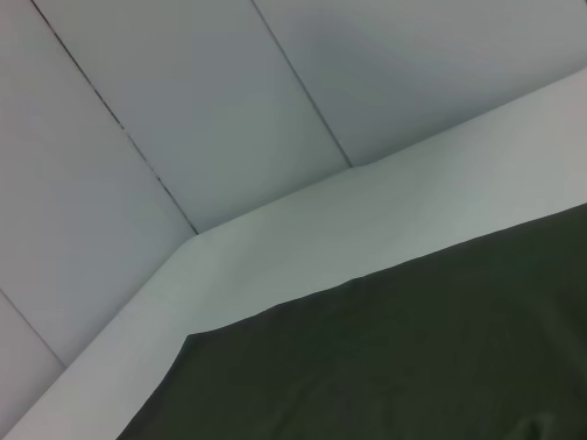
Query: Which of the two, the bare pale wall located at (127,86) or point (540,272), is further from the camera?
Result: The bare pale wall located at (127,86).
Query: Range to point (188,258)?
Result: 1.24 m.
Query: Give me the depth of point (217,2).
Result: 1.09 m.
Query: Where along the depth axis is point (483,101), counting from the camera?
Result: 1.00 m.
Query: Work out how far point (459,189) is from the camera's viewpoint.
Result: 0.81 m.
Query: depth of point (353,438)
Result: 0.51 m.
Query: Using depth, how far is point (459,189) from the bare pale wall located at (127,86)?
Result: 0.68 m.
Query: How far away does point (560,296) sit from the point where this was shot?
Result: 0.52 m.
